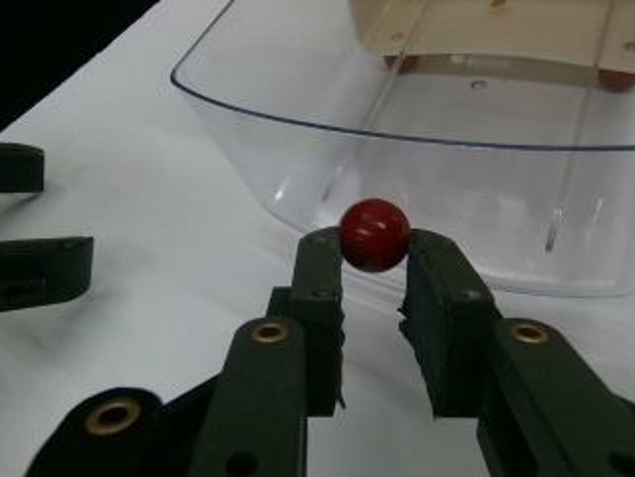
Measured from the camera, the spot at pixel column 42, row 231 is 21.8 cm away.
With the red ball at column 374, row 235 set to zero depth, the spot at pixel column 0, row 332 sits at 8.6 cm.
The depth at the spot at pixel column 6, row 259 is 14.7 cm.
The spot at pixel column 32, row 148 lies at a distance from the red ball at column 374, row 235 of about 20.6 cm.
In this image, the depth of the spot at pixel column 628, row 88 is roughly 16.5 cm.
A string stretched from the spot at pixel column 266, row 241 to the spot at pixel column 0, row 332 would measure 11.9 cm.
The camera sees the spot at pixel column 266, row 241 at a depth of 17.3 cm.
